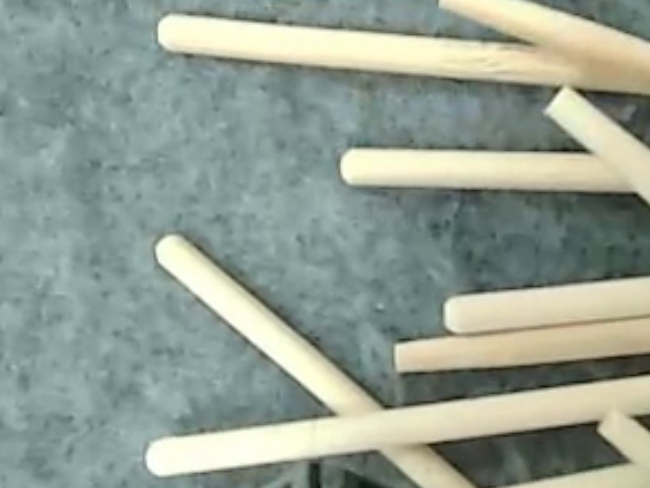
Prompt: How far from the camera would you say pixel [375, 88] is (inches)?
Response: ~6.3 inches

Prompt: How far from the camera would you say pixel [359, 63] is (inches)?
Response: ~6.3 inches

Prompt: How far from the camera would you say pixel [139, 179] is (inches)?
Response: ~6.5 inches

